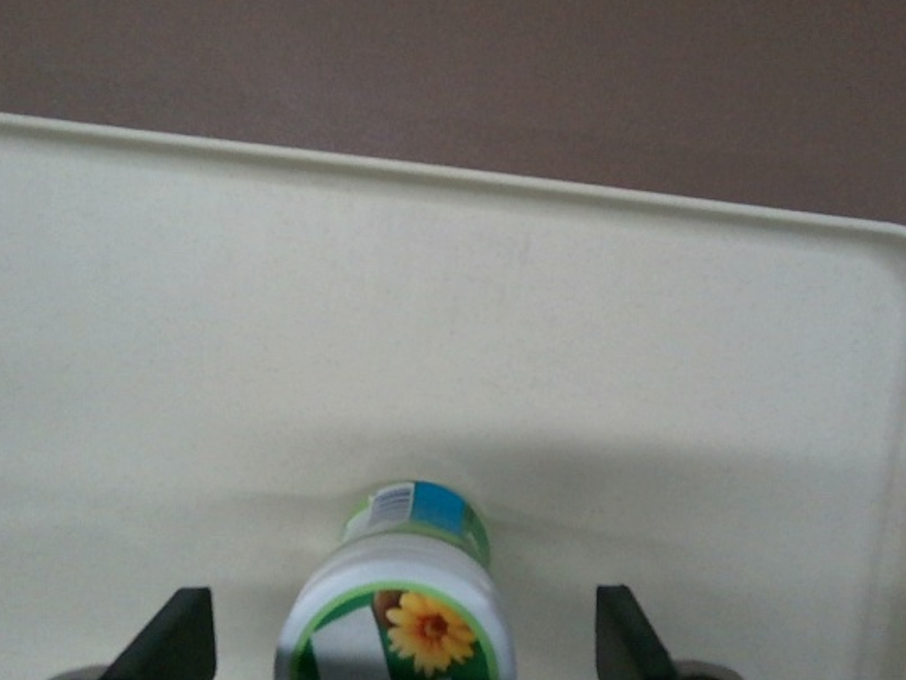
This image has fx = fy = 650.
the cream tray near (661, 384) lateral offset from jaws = right by 8.2 cm
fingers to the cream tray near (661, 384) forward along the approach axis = 7.4 cm
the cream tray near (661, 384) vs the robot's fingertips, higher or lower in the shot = higher
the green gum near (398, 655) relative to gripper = left by 0.2 cm, down by 1.0 cm, back by 1.1 cm
